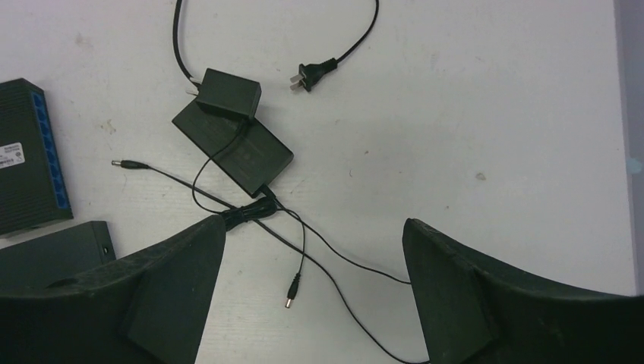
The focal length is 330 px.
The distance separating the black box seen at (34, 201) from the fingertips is 29.7 cm.
